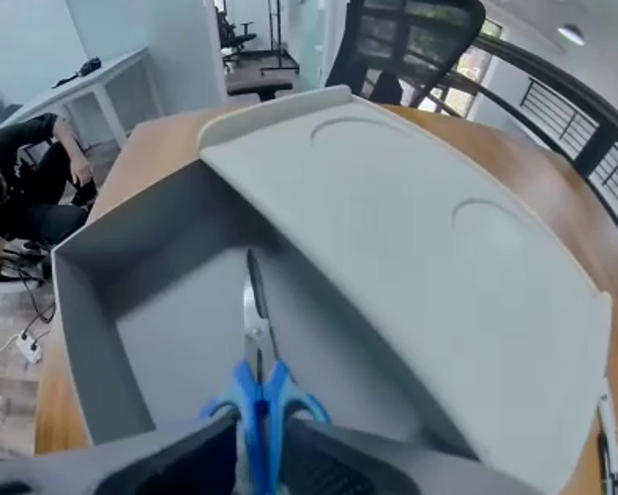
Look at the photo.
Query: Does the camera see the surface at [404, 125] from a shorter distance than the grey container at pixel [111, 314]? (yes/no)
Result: No
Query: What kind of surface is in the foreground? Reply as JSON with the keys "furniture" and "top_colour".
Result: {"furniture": "table", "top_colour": "brown"}
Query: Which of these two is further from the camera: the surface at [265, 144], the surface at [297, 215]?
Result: The surface at [265, 144]
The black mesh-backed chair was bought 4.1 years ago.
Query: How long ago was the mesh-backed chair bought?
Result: 4.1 years ago
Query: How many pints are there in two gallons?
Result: 16 pints
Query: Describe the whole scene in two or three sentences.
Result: An open grey box with a pale, curved lid section sits on a brown table, with blue-handled scissors over its open part. A black mesh-backed chair stands behind the table, and a person in dark clothes is partly visible on the left. Further back are a white table and a doorway leading to another room.
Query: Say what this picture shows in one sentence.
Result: A pair of blue-handled scissors is seen over an open grey box on a brown tabletop.
